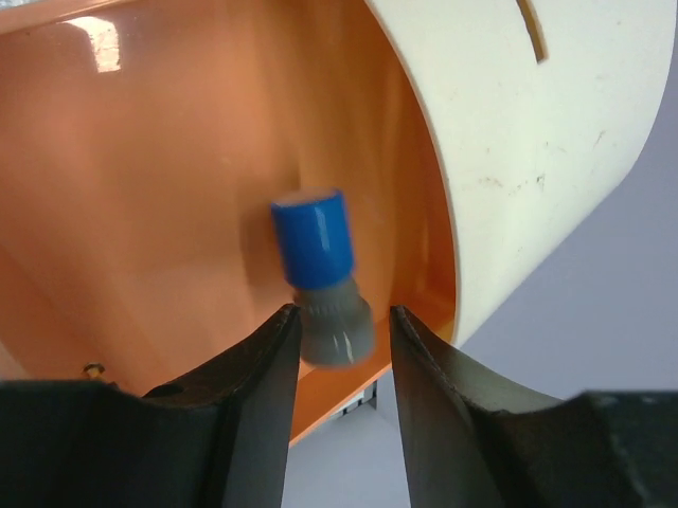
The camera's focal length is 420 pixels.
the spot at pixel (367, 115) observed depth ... 0.178 meters
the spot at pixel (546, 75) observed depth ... 0.138 meters
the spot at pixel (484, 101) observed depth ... 0.123 meters
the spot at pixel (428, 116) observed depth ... 0.113 meters
